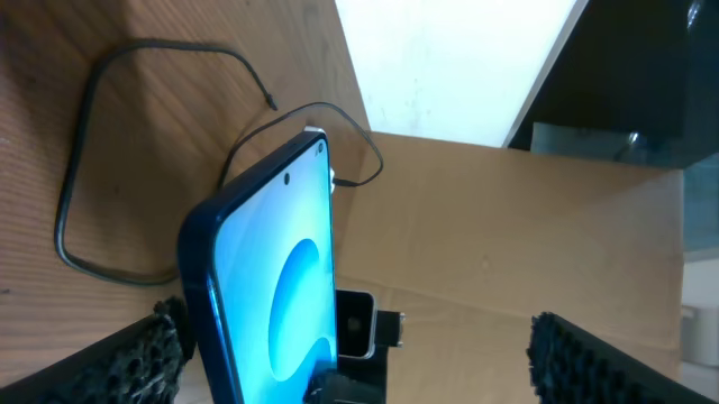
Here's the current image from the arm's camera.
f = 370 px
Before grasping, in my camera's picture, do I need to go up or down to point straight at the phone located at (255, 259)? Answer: up
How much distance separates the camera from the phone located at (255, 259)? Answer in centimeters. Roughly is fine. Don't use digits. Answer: eight centimetres
